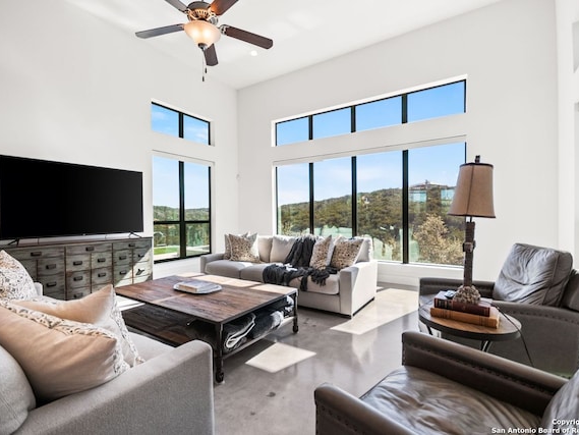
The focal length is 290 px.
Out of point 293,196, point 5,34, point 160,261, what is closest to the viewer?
point 5,34

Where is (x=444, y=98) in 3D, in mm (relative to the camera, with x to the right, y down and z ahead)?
(2372, -1831, 4500)

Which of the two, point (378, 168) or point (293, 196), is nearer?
point (378, 168)

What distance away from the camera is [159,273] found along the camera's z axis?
16.4 ft

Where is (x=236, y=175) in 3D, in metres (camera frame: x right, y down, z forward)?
(-1.21, -0.95, 6.56)

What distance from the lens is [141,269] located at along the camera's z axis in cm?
431

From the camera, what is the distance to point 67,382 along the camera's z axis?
2.98ft

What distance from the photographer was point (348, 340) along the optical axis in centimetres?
273

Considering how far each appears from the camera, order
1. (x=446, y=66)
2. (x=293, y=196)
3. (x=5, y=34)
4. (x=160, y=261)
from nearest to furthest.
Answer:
(x=5, y=34) < (x=446, y=66) < (x=160, y=261) < (x=293, y=196)

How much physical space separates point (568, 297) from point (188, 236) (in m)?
5.32

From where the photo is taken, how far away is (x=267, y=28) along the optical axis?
4.28 meters

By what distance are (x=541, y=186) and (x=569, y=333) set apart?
2.71 metres

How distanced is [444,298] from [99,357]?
1.84 metres

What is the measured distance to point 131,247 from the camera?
4.17 metres

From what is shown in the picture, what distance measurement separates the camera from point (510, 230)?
399cm

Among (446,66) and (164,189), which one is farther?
(164,189)

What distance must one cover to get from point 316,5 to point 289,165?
2.82 metres

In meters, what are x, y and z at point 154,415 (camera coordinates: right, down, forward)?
(-0.51, 0.74, 1.07)

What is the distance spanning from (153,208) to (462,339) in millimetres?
4720

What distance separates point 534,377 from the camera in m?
1.11

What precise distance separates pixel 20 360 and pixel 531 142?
517 centimetres

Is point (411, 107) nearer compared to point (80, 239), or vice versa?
point (80, 239)

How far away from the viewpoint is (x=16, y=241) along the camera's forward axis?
3300 mm
